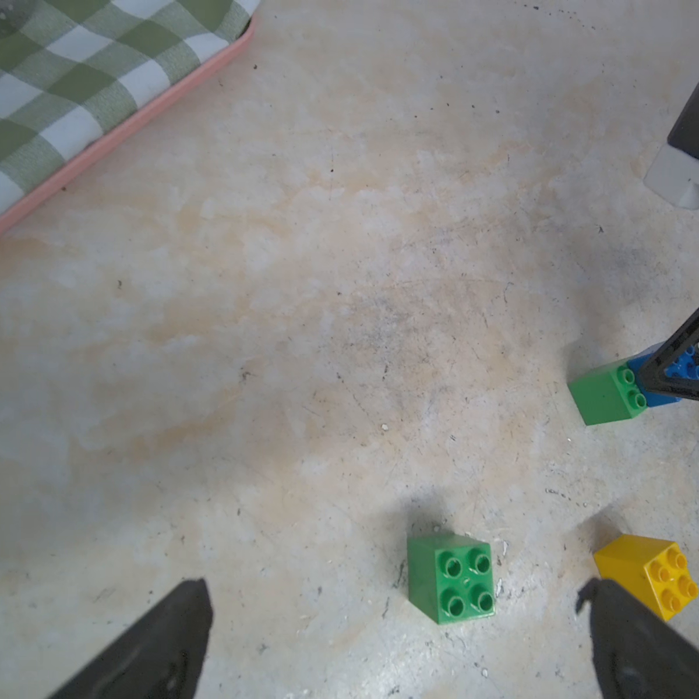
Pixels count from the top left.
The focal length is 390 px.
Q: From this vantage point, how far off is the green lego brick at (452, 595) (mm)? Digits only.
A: 184
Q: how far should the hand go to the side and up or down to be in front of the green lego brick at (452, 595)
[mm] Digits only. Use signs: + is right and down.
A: (31, 84)
